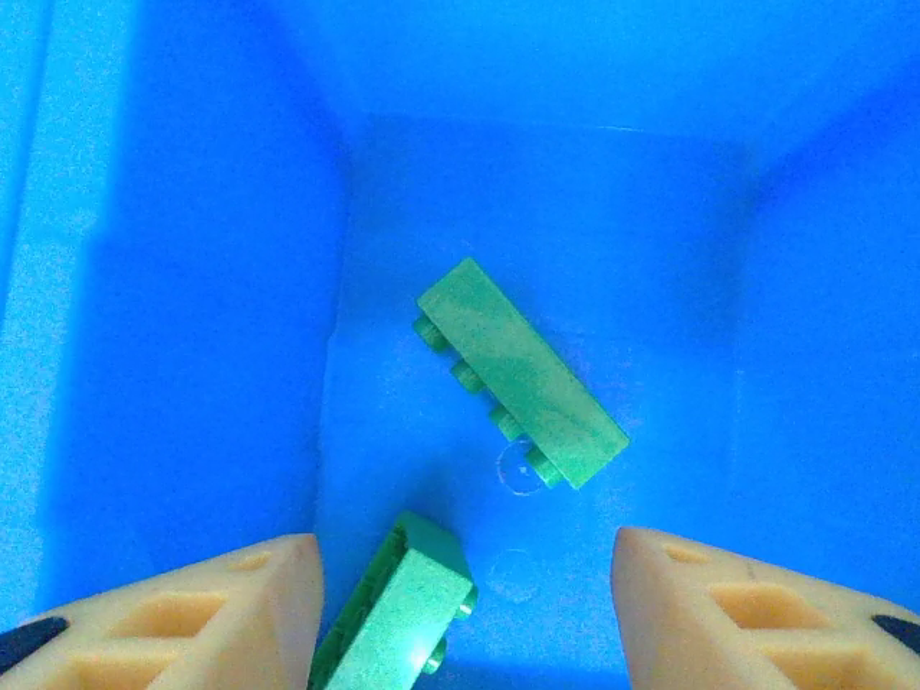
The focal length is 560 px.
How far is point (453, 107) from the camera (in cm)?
17.5
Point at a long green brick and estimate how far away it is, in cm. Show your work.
Pixel: (548, 406)
Opposite edges: (437, 284), (597, 472)
Span in pixels = sqrt((597 - 437)**2 + (472 - 284)**2) = 247 px
Physical span ~ 6.3 cm
Depth = focal length * physical span / span in pixels = 560 * 6.3 / 247 = 14.3 cm
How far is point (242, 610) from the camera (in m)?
0.07
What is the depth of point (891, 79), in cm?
11.8
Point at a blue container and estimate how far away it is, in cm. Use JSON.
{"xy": [240, 183], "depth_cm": 10.6}
